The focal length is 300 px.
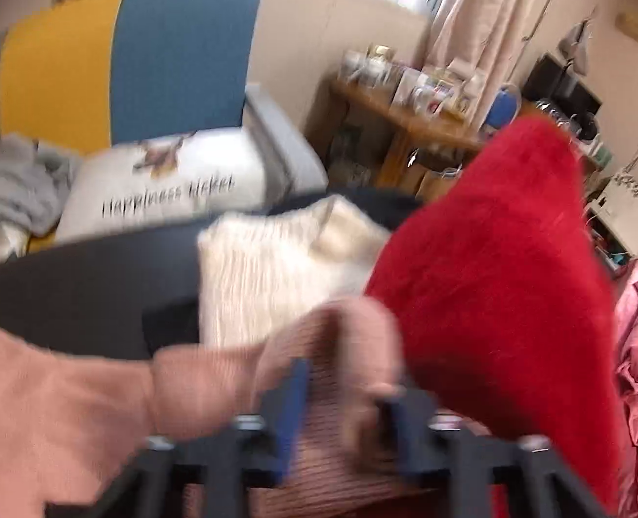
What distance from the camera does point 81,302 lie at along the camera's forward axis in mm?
248

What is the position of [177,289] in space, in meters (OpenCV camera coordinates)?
(-0.148, 0.029, 0.289)

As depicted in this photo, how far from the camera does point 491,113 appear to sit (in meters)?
1.188

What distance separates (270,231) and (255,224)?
1.9 centimetres

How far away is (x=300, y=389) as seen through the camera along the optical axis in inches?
3.61

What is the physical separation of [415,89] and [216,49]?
0.659 meters

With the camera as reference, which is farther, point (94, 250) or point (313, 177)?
point (313, 177)

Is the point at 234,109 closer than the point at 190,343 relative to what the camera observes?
No

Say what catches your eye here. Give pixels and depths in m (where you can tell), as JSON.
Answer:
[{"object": "red garment", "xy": [501, 296]}, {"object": "cream knit", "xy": [272, 267], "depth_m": 0.249}]

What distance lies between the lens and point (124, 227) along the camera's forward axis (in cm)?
50.2

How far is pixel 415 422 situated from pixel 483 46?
4.762 feet

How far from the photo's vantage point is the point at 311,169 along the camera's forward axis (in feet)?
1.792

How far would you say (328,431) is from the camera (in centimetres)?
9.2

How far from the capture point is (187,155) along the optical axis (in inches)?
23.12

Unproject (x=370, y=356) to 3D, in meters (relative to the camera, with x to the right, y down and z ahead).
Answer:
(0.017, 0.033, 0.096)

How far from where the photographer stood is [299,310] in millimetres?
219

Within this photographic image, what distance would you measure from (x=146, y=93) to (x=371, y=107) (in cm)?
68.7

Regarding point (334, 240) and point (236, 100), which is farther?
point (236, 100)
